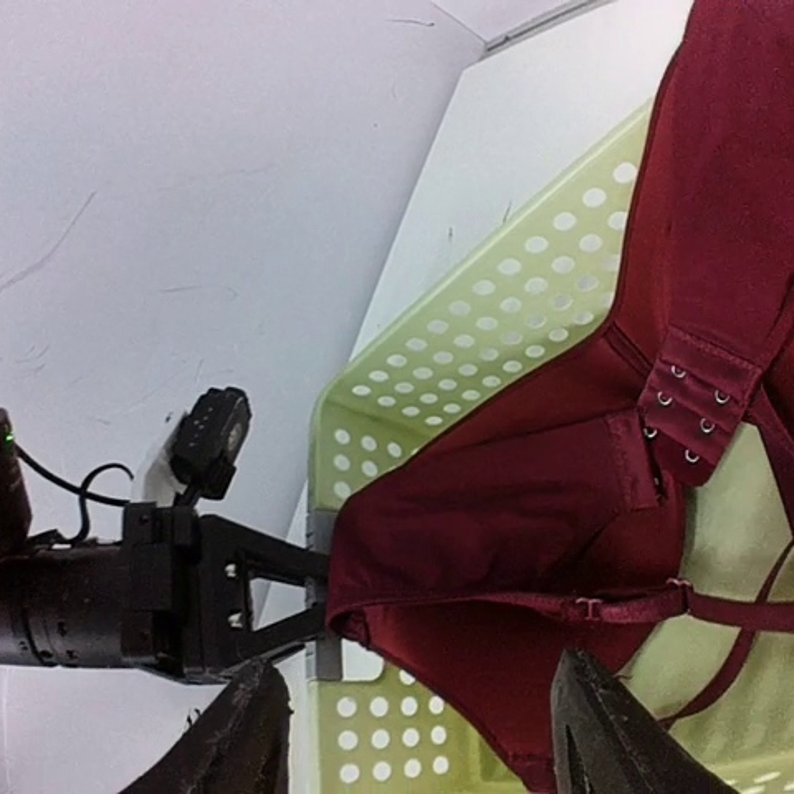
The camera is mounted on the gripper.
Looking at a transparency of this image from the side where it reads correctly, is the basket at (791, 728) to the right or left? -> Right.
Sorting detections by x ascending, would the basket at (791, 728) come after or before an object sitting exactly at the image centre? -> After.
